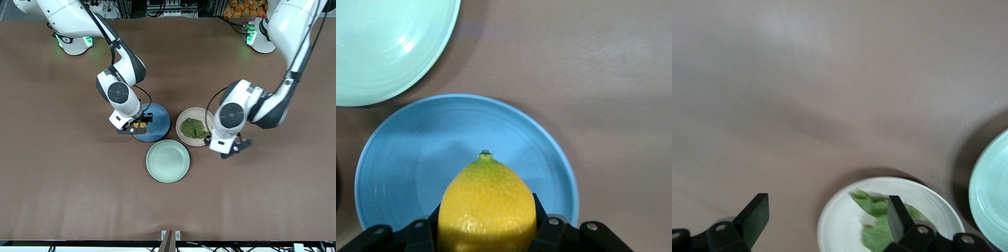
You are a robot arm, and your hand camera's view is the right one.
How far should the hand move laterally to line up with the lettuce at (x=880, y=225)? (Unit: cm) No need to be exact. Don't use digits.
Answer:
Six centimetres to the right.
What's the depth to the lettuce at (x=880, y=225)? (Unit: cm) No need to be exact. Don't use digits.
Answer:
Twenty-nine centimetres.
